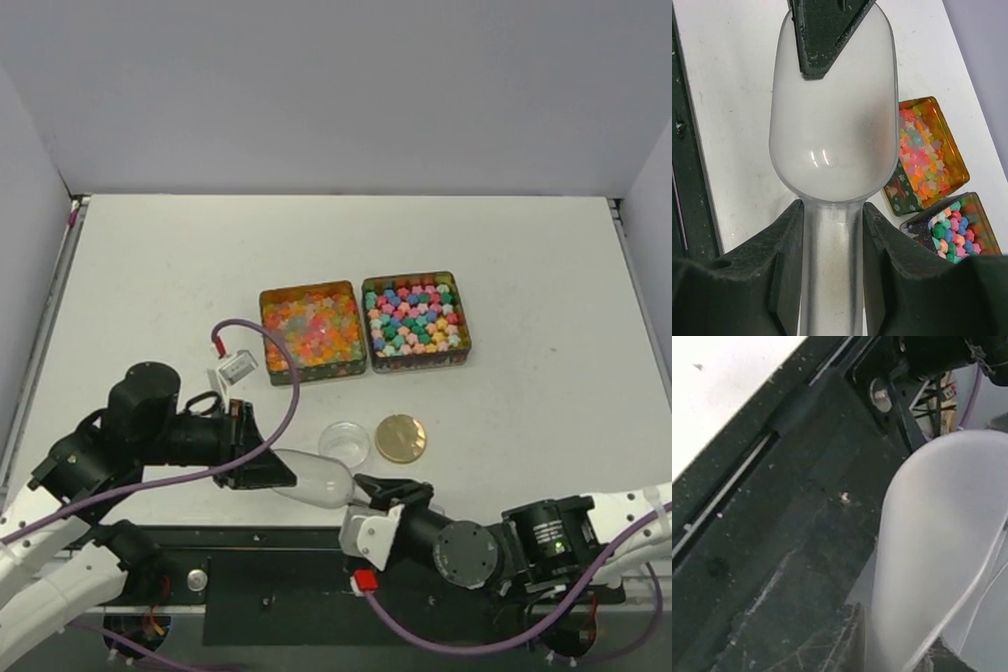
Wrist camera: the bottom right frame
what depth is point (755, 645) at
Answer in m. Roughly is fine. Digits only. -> 0.38
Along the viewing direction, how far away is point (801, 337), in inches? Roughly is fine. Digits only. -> 17
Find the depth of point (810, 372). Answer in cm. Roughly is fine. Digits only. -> 45
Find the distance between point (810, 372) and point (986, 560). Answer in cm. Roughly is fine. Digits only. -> 34
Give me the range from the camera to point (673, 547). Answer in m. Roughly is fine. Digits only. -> 0.35
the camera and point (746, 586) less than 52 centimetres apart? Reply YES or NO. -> YES
